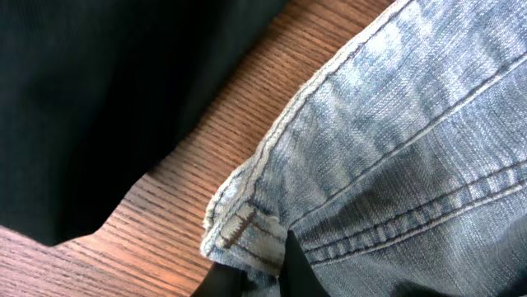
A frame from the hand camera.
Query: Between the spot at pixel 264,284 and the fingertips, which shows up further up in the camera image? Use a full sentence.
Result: In the camera image, the fingertips appear further up.
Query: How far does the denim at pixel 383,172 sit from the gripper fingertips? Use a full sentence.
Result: From the end effector fingertips to the denim at pixel 383,172 it is 5.1cm.
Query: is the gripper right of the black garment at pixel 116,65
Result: yep
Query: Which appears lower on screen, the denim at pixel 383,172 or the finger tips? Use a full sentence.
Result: In the shot, the finger tips appear lower than the denim at pixel 383,172.
